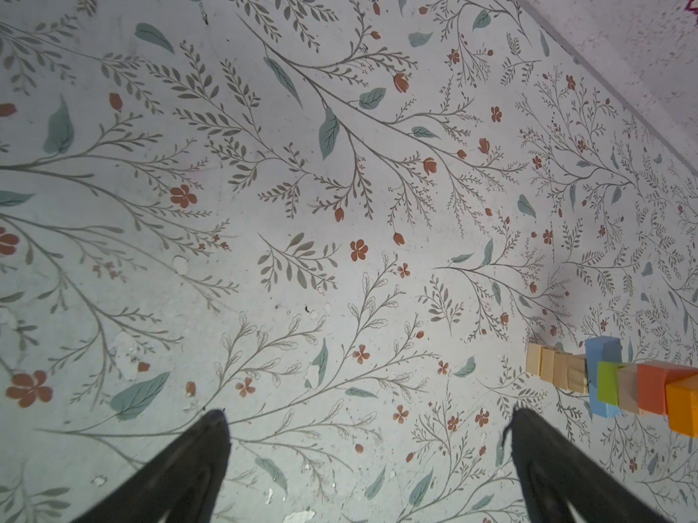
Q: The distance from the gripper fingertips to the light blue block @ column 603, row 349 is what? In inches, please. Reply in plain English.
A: Roughly 10.1 inches.
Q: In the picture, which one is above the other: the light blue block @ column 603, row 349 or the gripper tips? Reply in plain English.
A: The light blue block @ column 603, row 349 appears above the gripper tips in the picture.
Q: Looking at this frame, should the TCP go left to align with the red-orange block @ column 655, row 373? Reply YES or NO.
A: NO
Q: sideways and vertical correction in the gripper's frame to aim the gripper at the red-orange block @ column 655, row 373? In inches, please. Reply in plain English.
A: You'd move 8.0 inches right and 2.9 inches down.
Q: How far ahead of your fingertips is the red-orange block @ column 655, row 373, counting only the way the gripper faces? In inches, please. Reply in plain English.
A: Around 3.5 inches to go.
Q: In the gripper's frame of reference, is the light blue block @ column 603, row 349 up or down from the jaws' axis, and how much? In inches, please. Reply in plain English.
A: It's 3.6 inches down in the gripper's frame.
